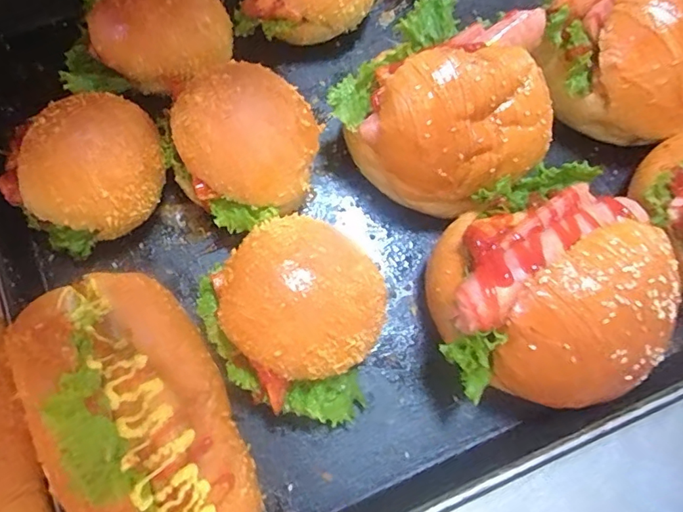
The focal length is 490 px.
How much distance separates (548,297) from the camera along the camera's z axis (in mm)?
239

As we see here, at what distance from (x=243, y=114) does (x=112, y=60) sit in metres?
0.104

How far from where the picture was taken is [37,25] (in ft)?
1.068

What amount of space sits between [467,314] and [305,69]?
20.6cm

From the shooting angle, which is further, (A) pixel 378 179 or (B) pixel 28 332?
(A) pixel 378 179

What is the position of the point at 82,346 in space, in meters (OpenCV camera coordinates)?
(-0.118, 0.041, 0.208)

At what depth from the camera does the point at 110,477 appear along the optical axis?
0.637ft

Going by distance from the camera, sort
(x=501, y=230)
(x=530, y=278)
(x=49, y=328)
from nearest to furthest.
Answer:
(x=49, y=328) < (x=530, y=278) < (x=501, y=230)

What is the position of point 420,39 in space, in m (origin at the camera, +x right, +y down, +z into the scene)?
(0.046, -0.133, 0.308)

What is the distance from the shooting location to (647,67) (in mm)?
298

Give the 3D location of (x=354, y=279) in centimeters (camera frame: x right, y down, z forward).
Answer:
(0.5, 1.1, 24.8)

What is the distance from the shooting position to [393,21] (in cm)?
36.7

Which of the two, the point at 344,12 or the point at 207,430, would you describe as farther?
the point at 344,12

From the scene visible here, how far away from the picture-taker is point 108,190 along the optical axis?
0.251m

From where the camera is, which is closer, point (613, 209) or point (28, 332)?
point (28, 332)

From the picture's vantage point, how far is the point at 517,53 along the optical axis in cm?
28.0

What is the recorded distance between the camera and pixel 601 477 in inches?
11.41

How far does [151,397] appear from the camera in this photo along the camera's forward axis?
220mm

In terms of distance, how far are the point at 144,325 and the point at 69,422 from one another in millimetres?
54

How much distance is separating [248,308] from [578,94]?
0.236m

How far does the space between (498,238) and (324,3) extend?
184 millimetres

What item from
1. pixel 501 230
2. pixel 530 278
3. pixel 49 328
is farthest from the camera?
pixel 501 230

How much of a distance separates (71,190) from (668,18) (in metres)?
0.332
